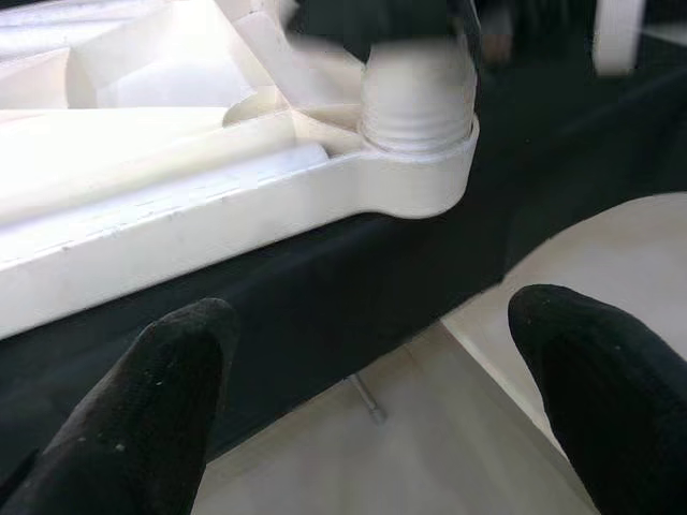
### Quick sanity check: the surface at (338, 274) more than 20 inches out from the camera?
nope

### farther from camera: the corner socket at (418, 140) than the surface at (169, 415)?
yep

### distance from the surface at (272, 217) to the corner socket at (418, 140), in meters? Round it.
0.07 meters

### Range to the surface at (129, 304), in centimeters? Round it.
19 centimeters

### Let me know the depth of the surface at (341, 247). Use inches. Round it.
8 inches

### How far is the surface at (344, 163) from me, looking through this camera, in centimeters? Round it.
19 centimeters

